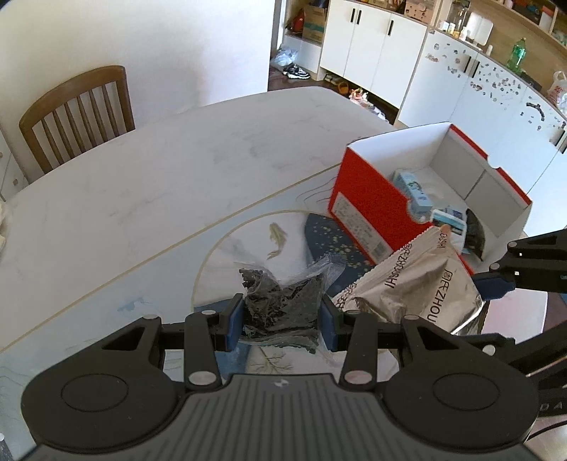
How far is the spot at pixel (235, 235) from where the picture was taken? Round it.
Estimated at 31 cm.
I'd like to know the distance between the spot at pixel (421, 394) and the spot at pixel (470, 211). Round it.
Approximately 40 cm.
Depth estimate for the spot at pixel (333, 37), please. Round it.
Somewhere near 147 cm.
Compared with the spot at pixel (441, 117), is the spot at pixel (470, 211) closer to the camera? Write 1 for yes and 0 for no.
1
Estimate the distance between the camera and the spot at pixel (421, 448). Round it.
About 3 cm.
If you stretched a string from the spot at pixel (441, 117) straight to the spot at pixel (375, 214), how long would it be? Round it.
~152 cm
Range to the spot at pixel (375, 214)? Round it.
Roughly 27 cm.
